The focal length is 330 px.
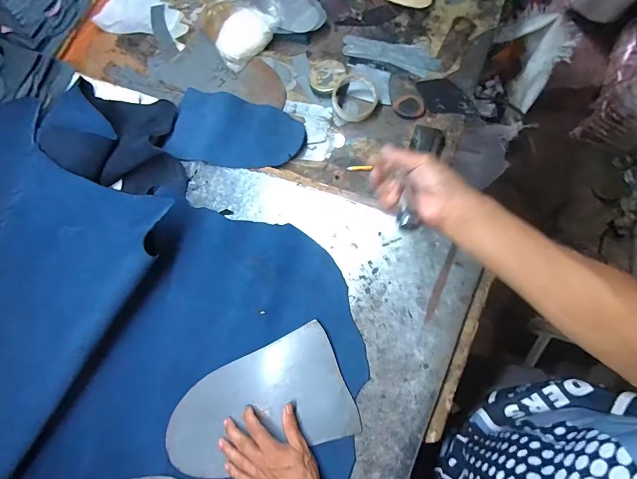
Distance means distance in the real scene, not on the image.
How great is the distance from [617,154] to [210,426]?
170.2 cm

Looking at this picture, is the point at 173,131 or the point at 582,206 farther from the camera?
the point at 582,206

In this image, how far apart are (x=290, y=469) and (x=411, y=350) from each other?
23.5cm

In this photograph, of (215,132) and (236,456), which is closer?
(236,456)

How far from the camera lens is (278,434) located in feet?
1.632

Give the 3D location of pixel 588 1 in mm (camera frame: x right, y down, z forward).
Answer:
(1260, -1109, 1550)

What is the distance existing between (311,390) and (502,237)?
0.351m

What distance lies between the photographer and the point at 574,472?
249mm

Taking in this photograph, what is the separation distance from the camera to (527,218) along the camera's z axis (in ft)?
4.894

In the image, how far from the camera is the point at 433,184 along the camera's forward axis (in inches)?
15.73

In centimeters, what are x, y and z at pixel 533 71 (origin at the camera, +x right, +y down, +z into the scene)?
(52.2, -40.8, 80.9)

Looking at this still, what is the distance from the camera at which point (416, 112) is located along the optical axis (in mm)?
624

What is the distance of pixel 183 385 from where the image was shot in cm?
56.3

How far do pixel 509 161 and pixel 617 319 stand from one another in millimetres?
1319

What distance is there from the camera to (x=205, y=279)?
1.919ft

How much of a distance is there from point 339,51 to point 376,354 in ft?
2.052

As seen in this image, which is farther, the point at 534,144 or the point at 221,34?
the point at 534,144

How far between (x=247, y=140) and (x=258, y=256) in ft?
0.817

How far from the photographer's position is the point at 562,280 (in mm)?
338

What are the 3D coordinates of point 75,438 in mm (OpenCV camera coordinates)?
(-391, 320, 535)

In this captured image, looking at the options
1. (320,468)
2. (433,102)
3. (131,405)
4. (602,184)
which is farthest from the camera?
(602,184)

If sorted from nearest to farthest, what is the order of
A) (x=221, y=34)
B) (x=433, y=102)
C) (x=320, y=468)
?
1. (x=320, y=468)
2. (x=433, y=102)
3. (x=221, y=34)

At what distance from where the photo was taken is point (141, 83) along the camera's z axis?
75.1cm
